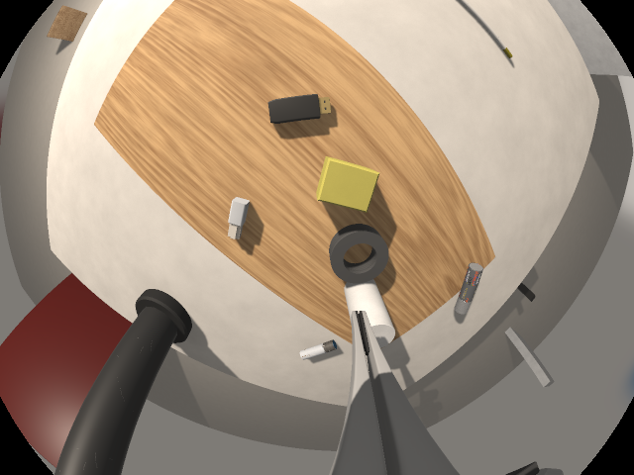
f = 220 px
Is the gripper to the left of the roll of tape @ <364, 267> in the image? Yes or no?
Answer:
yes
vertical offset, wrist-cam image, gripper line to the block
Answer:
6.2 centimeters up
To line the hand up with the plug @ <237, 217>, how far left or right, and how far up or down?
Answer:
9.6 centimeters left, then 3.2 centimeters up
